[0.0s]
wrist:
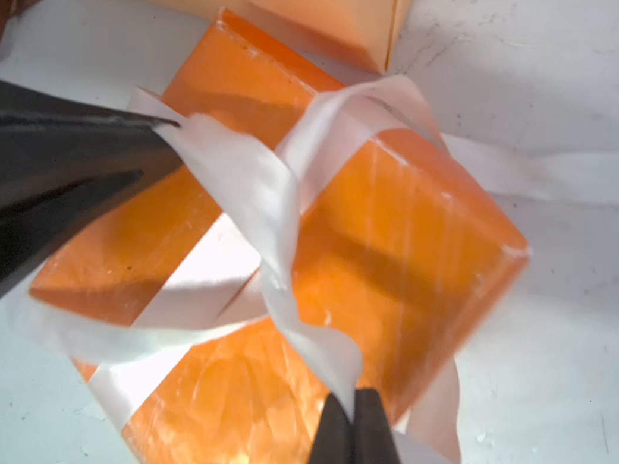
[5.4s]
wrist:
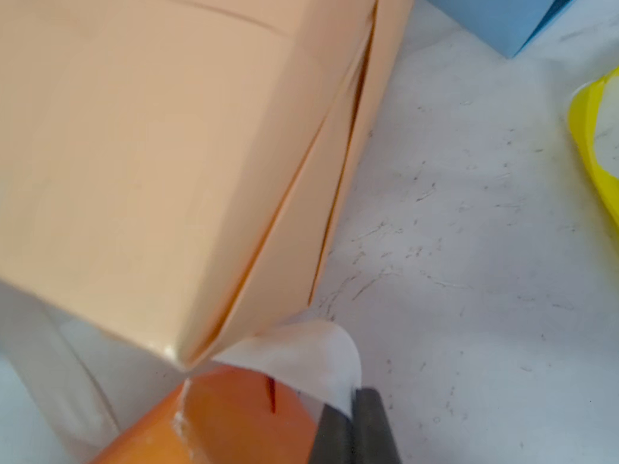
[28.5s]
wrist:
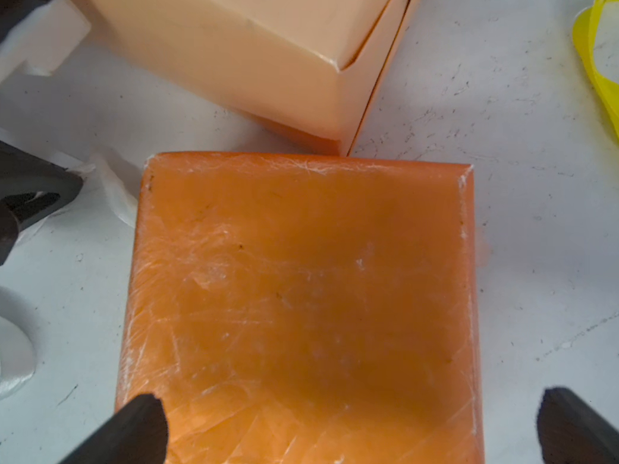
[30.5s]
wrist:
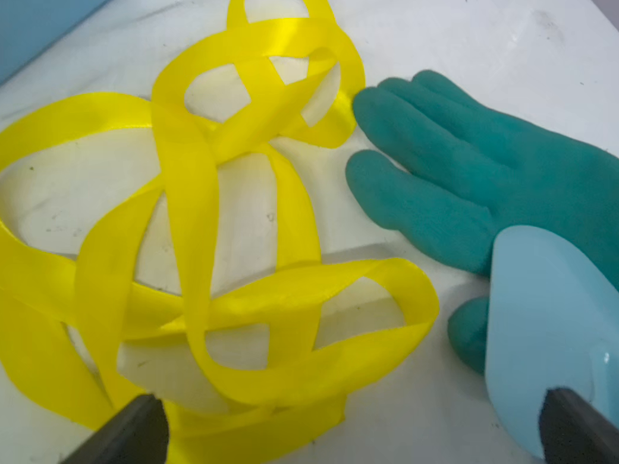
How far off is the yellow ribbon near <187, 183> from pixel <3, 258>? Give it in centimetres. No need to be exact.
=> A straight line from pixel <3, 258> to the yellow ribbon near <187, 183> would be 7 cm long.
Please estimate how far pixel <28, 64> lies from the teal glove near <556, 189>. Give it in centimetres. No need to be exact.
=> Straight-line distance, pixel <28, 64> to the teal glove near <556, 189>: 26 cm.
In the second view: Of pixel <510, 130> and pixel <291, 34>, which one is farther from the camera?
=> Of pixel <291, 34> and pixel <510, 130>, the one with the larger depth is pixel <510, 130>.
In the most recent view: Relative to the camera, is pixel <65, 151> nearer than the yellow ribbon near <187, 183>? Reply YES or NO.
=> NO.
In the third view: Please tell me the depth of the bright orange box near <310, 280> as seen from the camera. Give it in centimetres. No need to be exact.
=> Relative to the camera, the bright orange box near <310, 280> sits at a depth of 15 cm.
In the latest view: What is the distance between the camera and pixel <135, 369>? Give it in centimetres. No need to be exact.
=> From where the picture was taken, pixel <135, 369> is about 14 cm away.
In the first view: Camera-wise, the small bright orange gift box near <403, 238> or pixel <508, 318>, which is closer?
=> Comparing the small bright orange gift box near <403, 238> and pixel <508, 318>, the smaller distance from the camera belongs to the small bright orange gift box near <403, 238>.
